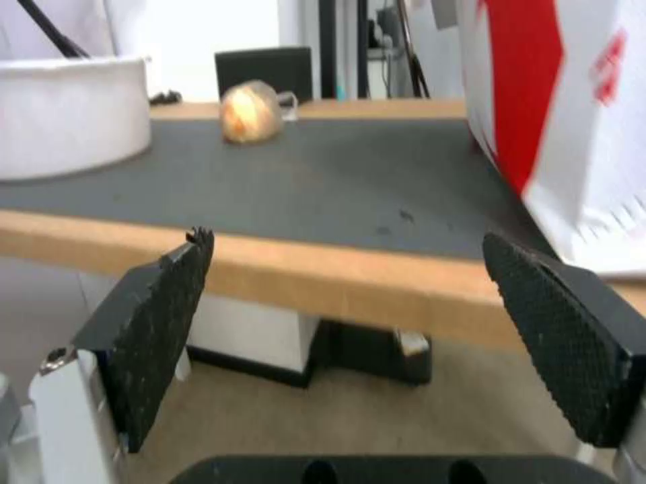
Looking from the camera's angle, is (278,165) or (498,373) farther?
(498,373)

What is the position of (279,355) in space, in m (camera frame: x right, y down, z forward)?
(-0.161, 0.308, 1.183)

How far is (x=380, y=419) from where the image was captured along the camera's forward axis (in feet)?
3.508

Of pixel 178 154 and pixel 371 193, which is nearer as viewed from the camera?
pixel 371 193

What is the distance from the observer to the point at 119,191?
357 millimetres

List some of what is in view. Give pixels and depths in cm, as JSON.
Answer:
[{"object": "red-and-white takeout bag", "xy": [572, 101], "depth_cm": 17.3}]

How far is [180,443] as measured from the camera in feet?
3.474

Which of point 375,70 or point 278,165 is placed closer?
point 278,165

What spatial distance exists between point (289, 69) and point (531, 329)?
71.1cm

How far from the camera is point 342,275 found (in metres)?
0.218

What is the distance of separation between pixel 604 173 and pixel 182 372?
1338 millimetres

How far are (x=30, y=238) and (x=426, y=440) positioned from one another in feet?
3.360

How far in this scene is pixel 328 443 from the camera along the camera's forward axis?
101.9 centimetres

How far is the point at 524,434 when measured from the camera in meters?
0.998

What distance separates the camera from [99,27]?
94.1 cm

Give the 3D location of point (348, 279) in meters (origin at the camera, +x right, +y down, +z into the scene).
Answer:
(0.016, 0.018, 0.215)

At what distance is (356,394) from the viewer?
1.143m

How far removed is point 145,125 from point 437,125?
1.397 ft
